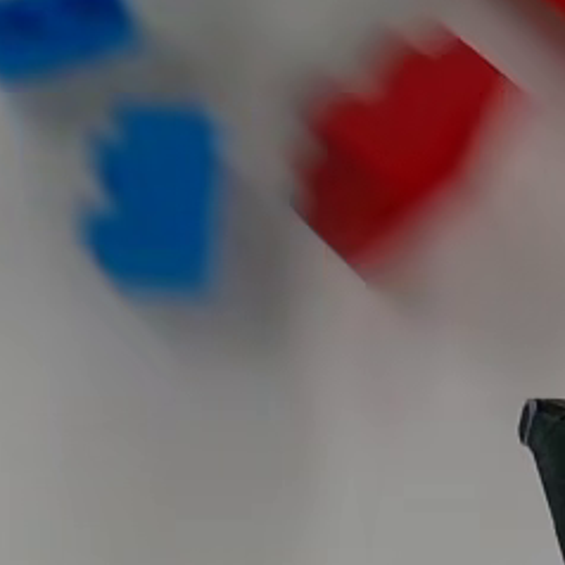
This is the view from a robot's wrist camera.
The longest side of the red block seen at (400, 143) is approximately 1.7 inches.
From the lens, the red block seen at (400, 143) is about 6.5 inches away.
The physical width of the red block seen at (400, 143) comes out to 0.9 inches.
